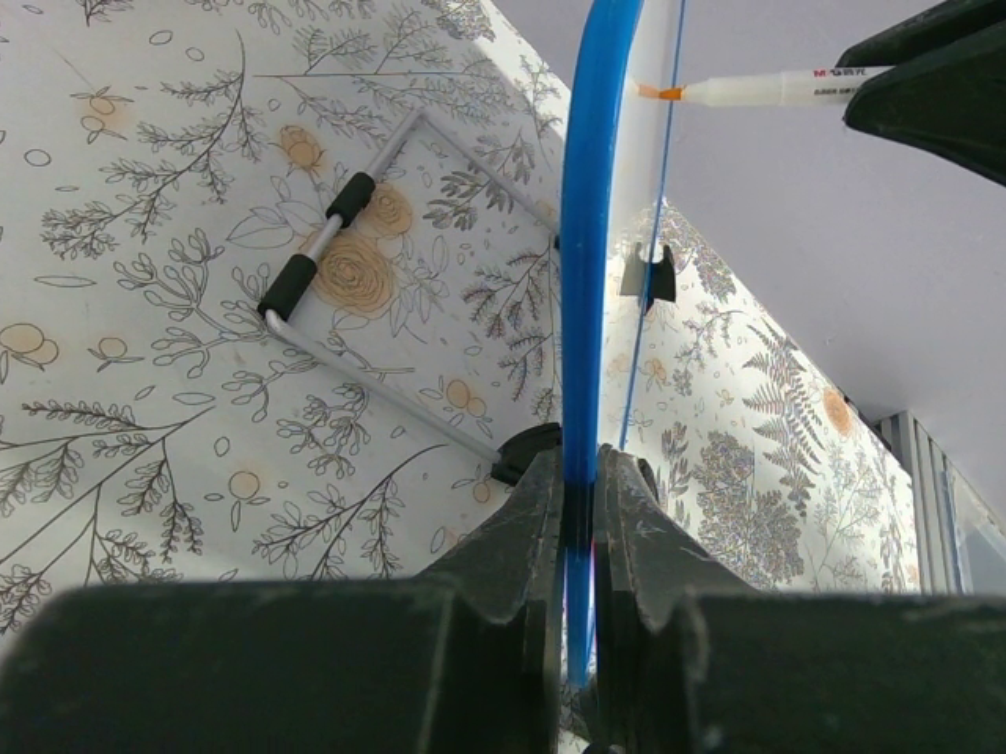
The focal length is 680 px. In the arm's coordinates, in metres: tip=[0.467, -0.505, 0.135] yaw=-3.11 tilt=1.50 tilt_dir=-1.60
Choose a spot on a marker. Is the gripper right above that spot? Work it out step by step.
Marker: pixel (827, 85)
Spot straight below the gripper: (351, 589)
Offset right in the picture ≈ 0.032 m
Offset up in the picture ≈ 0.109 m
Picture right, in the arm's axes = (cos(yaw), sin(yaw)) = (cos(-3.11), sin(-3.11)) = (-1.000, -0.032)
Picture up, in the arm's axes = (-sin(yaw), cos(yaw)) = (0.032, -1.000)
Move = offset right × picture right + offset up × picture up = 0.032 × (-1.000, -0.032) + 0.109 × (0.032, -1.000) = (-0.029, -0.110) m
Target = tip + move = (0.467, -0.505) + (-0.029, -0.110) = (0.438, -0.615) m
Distance to move = √((-0.029)² + (-0.110)²) = 0.114 m
Lined up (within 0.02 m)? 0.114 ≥ 0.02, so no
